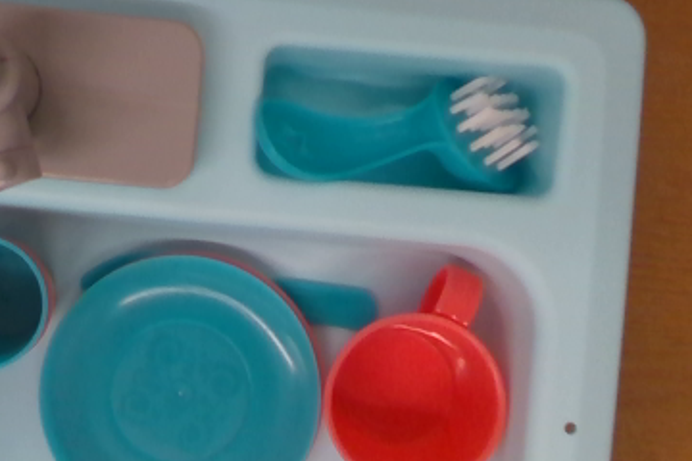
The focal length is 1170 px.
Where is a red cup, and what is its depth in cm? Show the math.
Location: (416, 398)
Endpoints: (344, 458), (484, 350)
Size in the image = sqrt((484 - 344)^2 + (458 - 350)^2) = 177 px
True size ≈ 4.5 cm
Depth = focal length * true size / size in the image = 1170 * 4.5 / 177 = 29.7 cm
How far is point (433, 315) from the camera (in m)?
0.296
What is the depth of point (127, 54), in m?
0.268
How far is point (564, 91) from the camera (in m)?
0.280
